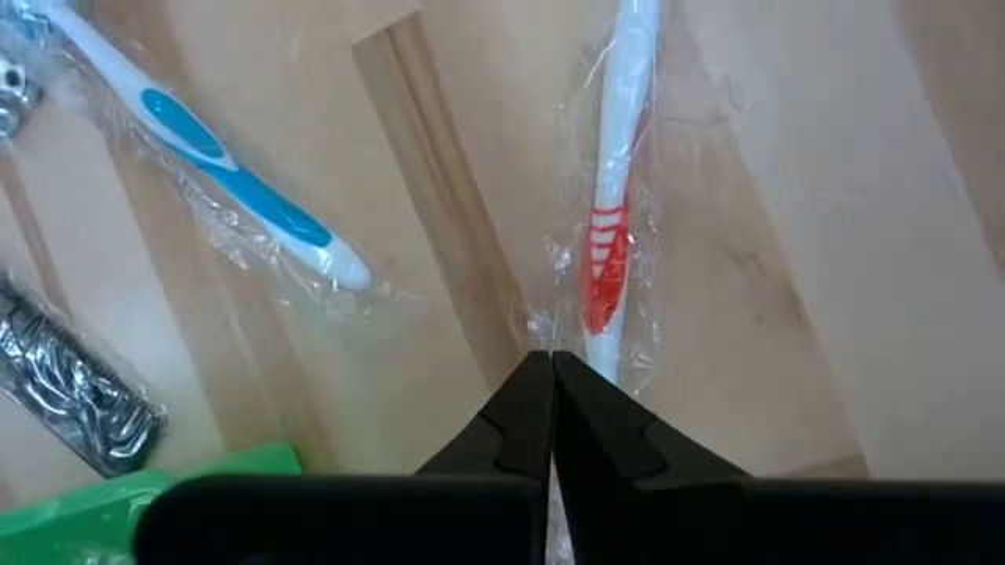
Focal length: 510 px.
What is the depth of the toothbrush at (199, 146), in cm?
14.8
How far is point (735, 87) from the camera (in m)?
0.131
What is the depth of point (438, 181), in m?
0.147
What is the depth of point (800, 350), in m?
0.133
